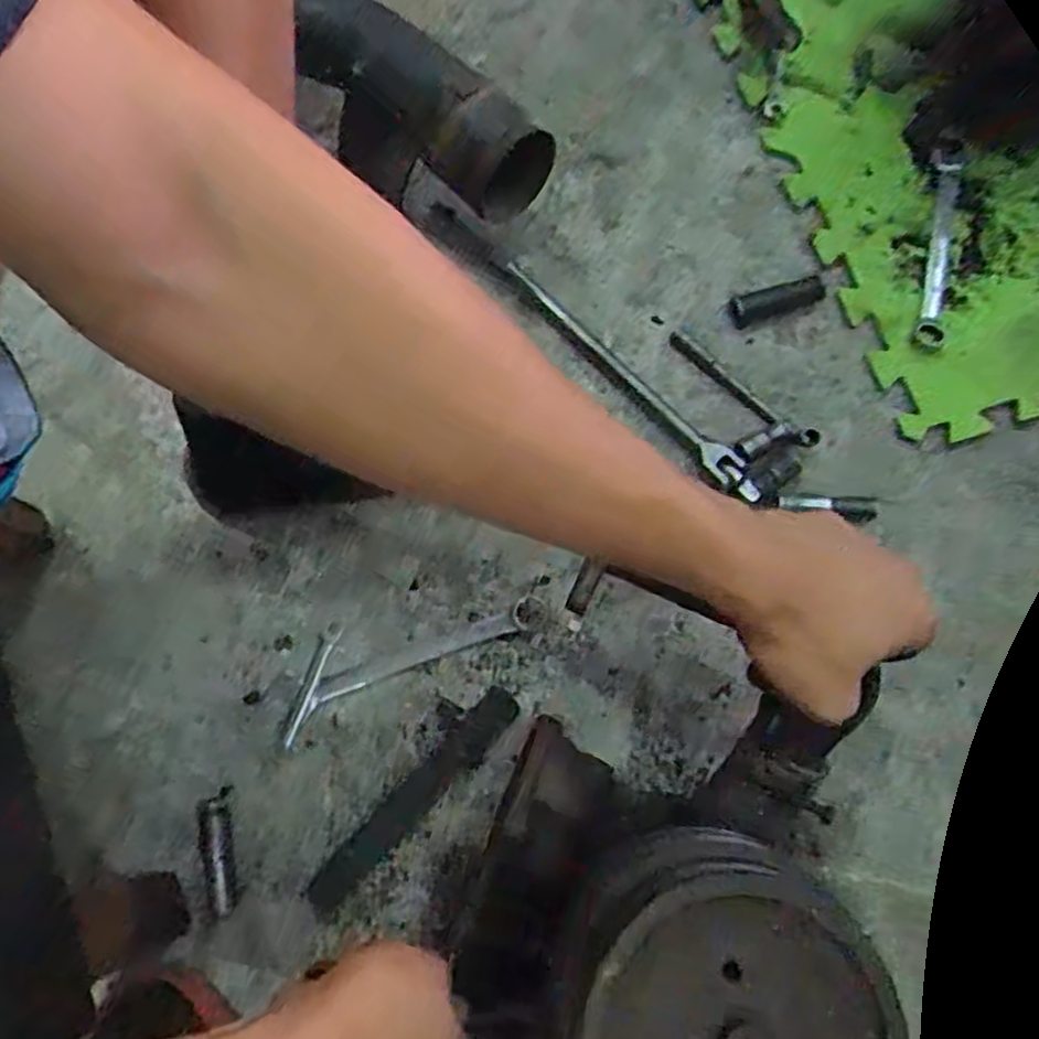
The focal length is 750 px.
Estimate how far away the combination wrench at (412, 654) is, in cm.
58.2
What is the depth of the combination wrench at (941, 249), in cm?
65.8
